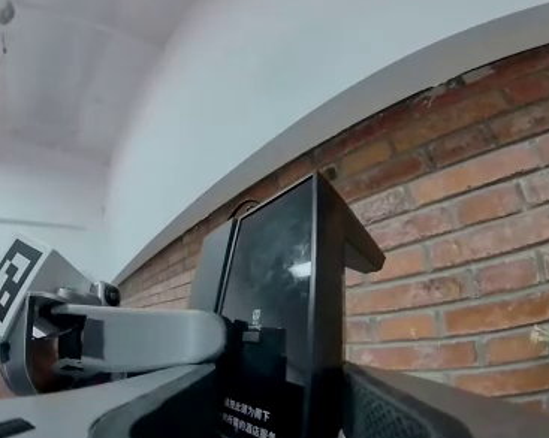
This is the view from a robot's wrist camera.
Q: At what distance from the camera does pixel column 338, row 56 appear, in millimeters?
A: Close to 384 mm.
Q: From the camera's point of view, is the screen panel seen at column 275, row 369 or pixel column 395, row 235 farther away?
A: pixel column 395, row 235
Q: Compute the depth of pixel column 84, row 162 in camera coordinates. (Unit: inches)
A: The depth is 92 in.
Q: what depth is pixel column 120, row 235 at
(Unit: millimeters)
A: Pixel column 120, row 235 sits about 1431 mm away.
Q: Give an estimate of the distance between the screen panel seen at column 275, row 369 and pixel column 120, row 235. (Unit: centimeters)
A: It comes to 173 cm.
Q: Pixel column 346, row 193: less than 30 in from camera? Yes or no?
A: yes
